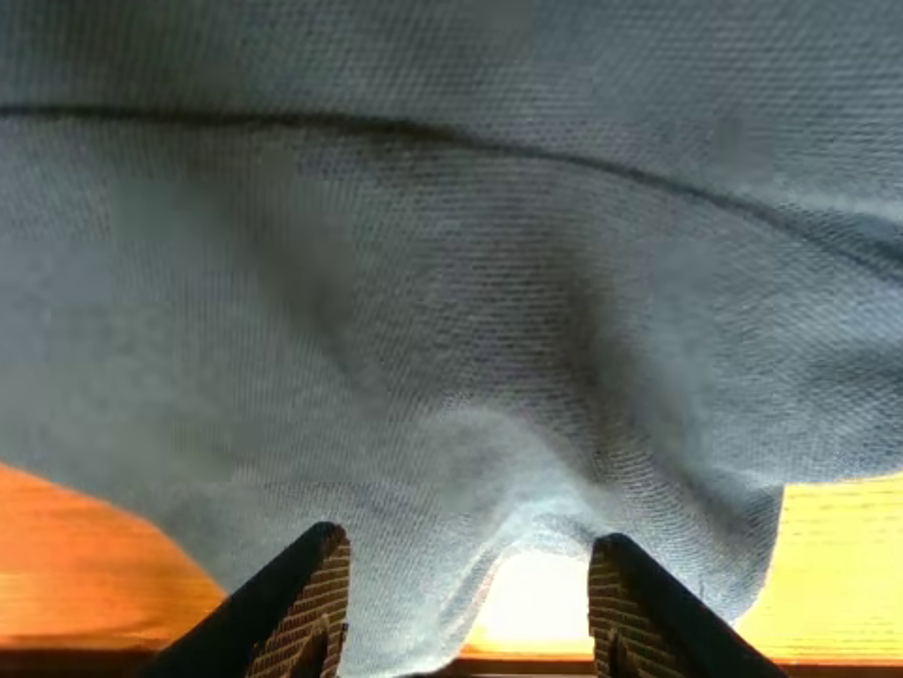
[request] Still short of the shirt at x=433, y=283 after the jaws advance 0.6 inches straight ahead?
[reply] Yes
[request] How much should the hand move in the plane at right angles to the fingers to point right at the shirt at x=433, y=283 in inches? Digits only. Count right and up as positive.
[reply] (-0.3, 1.3)
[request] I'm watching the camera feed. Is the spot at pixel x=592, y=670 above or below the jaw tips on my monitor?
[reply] Below
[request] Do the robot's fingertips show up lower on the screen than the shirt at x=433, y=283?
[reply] Yes
